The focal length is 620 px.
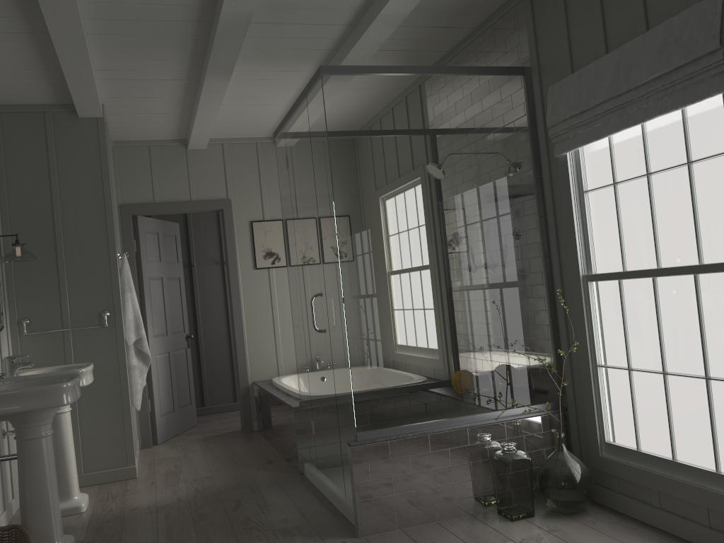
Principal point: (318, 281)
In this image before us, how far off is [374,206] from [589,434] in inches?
63.6

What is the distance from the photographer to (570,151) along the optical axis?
315cm

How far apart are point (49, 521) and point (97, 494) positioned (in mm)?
1163

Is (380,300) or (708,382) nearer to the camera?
(708,382)

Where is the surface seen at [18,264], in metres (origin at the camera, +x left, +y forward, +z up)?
(2.14, 4.47, 0.12)

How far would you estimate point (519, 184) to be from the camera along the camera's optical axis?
3445 millimetres

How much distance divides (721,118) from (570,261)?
102 cm

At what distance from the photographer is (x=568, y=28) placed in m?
3.13

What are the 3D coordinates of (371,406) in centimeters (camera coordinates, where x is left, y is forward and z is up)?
(-27, 316, -63)

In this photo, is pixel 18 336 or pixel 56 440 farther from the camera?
pixel 18 336

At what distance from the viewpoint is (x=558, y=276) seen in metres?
3.36

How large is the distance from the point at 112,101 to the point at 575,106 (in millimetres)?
3234

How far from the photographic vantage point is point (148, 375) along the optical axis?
569 cm

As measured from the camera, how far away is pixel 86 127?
4.63 m

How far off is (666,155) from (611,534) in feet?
5.57

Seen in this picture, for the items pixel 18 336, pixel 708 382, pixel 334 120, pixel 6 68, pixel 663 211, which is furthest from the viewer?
pixel 18 336

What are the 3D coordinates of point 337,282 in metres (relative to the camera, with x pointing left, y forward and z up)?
(-0.10, 3.21, -0.01)

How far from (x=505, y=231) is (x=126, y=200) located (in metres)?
3.60

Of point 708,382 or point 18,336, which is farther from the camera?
point 18,336

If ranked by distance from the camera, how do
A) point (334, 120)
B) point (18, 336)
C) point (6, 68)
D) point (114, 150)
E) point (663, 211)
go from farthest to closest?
point (114, 150), point (18, 336), point (6, 68), point (334, 120), point (663, 211)

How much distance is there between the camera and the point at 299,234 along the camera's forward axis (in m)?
3.90

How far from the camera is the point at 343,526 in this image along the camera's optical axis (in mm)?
3236

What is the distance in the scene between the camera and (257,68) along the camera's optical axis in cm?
426
